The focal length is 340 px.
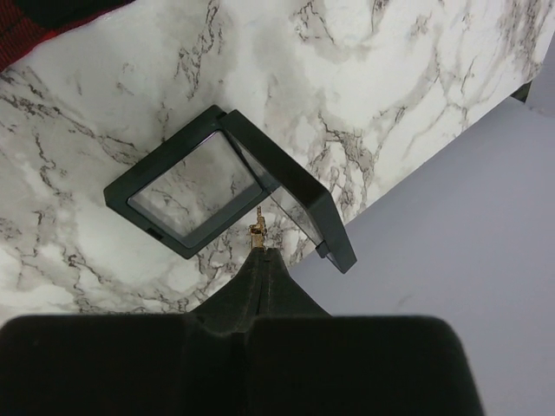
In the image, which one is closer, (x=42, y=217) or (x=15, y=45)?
(x=15, y=45)

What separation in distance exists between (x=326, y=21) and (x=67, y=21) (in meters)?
0.11

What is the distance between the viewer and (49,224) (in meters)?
0.16

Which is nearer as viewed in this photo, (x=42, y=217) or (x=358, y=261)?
(x=42, y=217)

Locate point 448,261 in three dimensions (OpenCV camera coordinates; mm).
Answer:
(157, 48, 315)

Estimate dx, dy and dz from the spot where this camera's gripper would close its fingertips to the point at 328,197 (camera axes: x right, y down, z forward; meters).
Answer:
(0.023, -0.024, -0.029)

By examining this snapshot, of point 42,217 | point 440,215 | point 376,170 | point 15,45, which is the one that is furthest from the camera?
point 440,215

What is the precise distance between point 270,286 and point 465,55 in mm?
243

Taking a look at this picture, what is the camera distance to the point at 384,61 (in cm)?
20.5

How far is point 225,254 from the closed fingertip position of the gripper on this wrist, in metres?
0.10

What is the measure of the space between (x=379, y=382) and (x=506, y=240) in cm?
34.3

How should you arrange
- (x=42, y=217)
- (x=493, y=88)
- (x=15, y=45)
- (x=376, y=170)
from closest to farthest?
(x=15, y=45), (x=42, y=217), (x=376, y=170), (x=493, y=88)

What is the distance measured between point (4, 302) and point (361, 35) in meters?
0.23

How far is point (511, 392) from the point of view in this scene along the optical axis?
0.25 m

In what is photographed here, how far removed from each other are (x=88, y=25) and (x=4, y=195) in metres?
0.08

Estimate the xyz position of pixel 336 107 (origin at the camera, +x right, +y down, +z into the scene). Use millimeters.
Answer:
(35, -63, 209)

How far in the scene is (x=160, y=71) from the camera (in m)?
0.14

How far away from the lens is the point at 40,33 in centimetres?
10.8

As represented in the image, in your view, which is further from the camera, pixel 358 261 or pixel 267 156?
pixel 358 261

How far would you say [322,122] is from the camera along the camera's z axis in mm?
210

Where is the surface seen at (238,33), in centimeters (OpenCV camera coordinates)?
(-1.8, -7.7, 14.7)

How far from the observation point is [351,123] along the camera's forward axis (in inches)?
8.90

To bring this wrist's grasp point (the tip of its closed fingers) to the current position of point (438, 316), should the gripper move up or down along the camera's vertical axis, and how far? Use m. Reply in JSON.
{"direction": "down", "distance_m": 0.074}

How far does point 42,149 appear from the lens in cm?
13.4

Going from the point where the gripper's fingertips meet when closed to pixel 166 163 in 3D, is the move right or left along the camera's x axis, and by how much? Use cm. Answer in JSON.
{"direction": "left", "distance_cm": 4.6}

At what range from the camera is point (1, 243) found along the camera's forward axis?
14.9cm

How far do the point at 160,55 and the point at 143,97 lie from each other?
0.74 inches
